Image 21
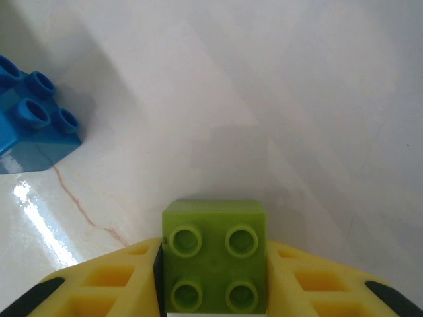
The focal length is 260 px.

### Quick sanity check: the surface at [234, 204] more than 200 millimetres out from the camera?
no

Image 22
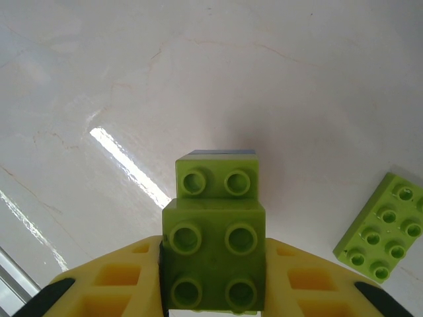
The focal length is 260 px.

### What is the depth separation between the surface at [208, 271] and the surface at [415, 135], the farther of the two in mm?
77 millimetres

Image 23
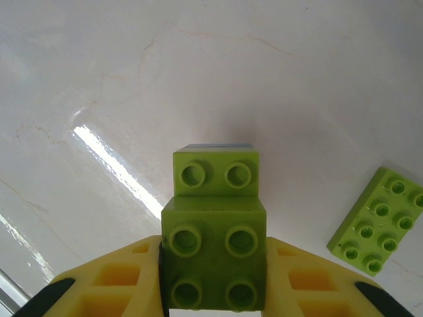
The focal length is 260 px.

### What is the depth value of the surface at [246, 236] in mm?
77 millimetres

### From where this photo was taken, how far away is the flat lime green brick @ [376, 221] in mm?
160 millimetres

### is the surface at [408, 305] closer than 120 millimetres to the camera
no

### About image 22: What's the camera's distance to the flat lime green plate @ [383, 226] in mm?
157 millimetres

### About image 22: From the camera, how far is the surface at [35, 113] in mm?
189 millimetres

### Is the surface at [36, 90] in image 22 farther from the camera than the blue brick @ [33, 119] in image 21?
yes

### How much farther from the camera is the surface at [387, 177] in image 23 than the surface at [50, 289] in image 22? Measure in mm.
96 millimetres

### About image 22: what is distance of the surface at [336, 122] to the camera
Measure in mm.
161 millimetres

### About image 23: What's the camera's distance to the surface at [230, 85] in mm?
164 millimetres

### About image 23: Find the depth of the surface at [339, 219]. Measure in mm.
171 millimetres

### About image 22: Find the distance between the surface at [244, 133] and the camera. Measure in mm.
170 millimetres

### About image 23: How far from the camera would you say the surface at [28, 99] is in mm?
177 millimetres

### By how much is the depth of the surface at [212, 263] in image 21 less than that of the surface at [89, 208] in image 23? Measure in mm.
108 millimetres

